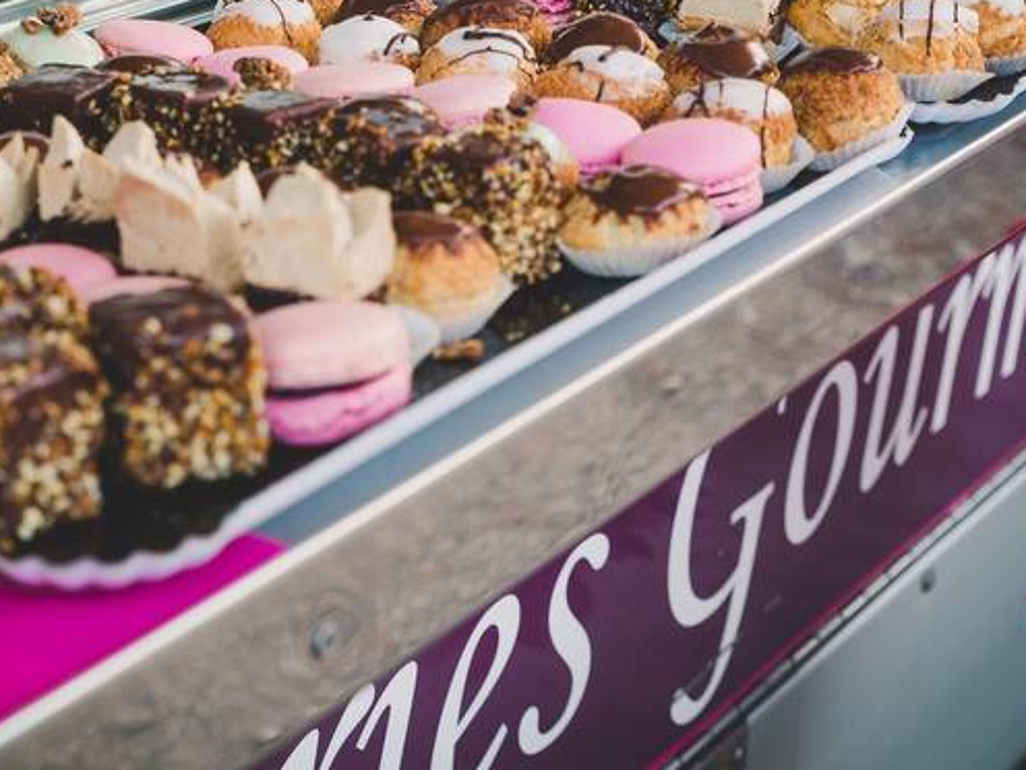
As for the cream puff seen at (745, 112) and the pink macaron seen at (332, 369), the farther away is the cream puff.
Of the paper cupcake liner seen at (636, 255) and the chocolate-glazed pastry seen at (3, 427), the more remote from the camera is the paper cupcake liner.
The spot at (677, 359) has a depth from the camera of 695 mm.
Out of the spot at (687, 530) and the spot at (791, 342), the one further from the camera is the spot at (687, 530).
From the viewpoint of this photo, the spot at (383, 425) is 635 mm away.
